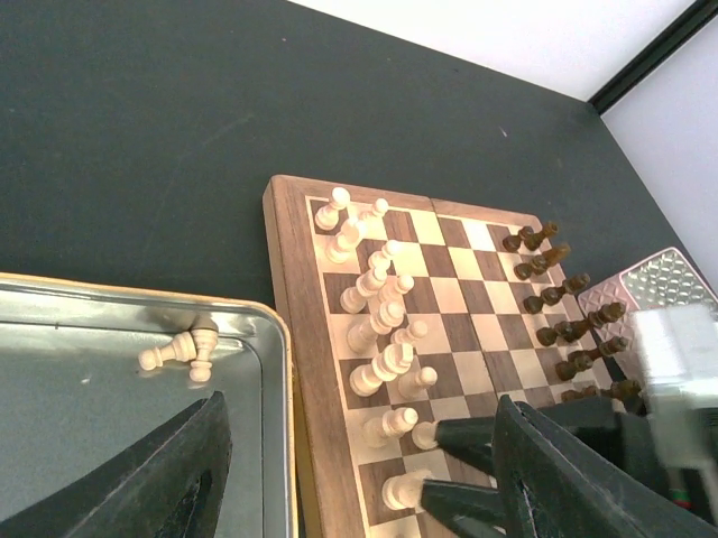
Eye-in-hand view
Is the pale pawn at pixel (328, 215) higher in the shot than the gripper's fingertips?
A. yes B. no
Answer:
A.
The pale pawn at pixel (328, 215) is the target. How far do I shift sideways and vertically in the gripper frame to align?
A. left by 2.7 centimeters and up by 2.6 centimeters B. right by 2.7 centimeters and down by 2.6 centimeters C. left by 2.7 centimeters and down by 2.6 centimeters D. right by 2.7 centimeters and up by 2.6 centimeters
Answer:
C.
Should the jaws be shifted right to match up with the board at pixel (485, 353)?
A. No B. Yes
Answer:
B.
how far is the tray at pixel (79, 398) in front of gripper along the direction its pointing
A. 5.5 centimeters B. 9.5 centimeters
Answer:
B.
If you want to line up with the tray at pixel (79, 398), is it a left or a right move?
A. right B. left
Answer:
B.
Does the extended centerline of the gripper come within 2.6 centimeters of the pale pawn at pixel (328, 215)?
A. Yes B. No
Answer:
B.
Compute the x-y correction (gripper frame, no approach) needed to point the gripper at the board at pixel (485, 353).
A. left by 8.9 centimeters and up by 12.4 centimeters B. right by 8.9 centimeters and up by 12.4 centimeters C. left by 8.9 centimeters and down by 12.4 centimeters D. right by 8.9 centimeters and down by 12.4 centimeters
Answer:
D.
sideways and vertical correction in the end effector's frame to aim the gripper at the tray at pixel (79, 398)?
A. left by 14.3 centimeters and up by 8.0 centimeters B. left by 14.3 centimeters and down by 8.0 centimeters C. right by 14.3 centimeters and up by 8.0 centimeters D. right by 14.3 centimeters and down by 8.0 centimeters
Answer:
B.
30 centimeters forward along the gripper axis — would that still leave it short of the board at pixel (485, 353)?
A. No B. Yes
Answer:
A.
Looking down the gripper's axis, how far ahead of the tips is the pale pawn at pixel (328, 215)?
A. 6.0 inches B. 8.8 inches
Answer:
B.
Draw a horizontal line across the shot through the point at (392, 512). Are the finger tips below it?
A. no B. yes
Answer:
A.
